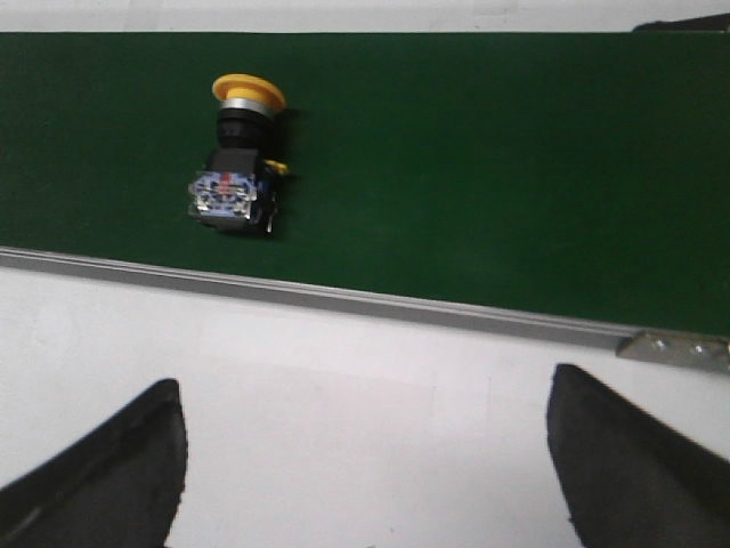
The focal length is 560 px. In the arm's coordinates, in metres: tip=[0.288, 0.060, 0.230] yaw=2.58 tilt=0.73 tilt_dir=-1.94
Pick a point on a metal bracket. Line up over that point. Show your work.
Metal bracket: at (659, 347)
Spot straight below the gripper: (443, 447)
Offset right in the image ≈ 0.105 m
Offset up in the image ≈ 0.039 m
Image right, in the arm's axes = (cos(yaw), sin(yaw)) = (cos(2.58), sin(2.58)) = (-0.846, 0.533)
Image up, in the arm's axes = (-sin(yaw), cos(yaw)) = (-0.533, -0.846)
Move = offset right * image right + offset up * image up = 0.105 * (-0.846, 0.533) + 0.039 * (-0.533, -0.846) = (-0.110, 0.023) m
New position = tip + move = (0.288, 0.060) + (-0.110, 0.023) = (0.178, 0.083) m
Distance to move = sqrt((-0.110)^2 + 0.023^2) = 0.112 m
Lined up already (within 0.02 m)? 0.112 >= 0.02, so no
